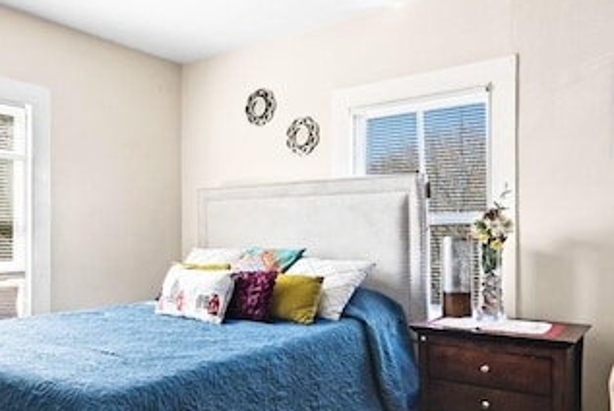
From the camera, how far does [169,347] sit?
205cm

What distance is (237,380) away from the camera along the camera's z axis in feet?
6.14

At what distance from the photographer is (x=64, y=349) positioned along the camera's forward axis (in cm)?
197

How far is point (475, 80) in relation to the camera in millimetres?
3258

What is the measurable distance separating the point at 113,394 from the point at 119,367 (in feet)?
0.89

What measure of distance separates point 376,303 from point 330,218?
0.70 metres

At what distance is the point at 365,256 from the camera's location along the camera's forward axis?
3295 mm

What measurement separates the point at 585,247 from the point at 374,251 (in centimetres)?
105

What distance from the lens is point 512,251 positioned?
3111 mm

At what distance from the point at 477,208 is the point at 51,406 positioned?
2.51 metres

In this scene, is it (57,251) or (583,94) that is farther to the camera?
(57,251)

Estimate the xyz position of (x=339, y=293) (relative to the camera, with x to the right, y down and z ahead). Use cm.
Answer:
(16, 45, 284)

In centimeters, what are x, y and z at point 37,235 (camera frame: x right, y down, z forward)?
(-175, 20, 348)

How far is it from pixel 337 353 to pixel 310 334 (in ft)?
0.54

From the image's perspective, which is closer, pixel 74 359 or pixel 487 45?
pixel 74 359

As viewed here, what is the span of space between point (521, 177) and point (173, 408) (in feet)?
7.45

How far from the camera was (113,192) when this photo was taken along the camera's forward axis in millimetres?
4026

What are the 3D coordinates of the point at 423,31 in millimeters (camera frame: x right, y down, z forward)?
(664, -1003, 3465)

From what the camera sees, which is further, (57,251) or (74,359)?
(57,251)

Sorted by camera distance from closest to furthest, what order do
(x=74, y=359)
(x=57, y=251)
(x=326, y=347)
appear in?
(x=74, y=359) < (x=326, y=347) < (x=57, y=251)

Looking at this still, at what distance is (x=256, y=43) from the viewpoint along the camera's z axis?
165 inches

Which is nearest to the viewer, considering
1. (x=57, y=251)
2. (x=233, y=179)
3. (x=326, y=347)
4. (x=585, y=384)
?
(x=326, y=347)

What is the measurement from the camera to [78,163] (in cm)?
379
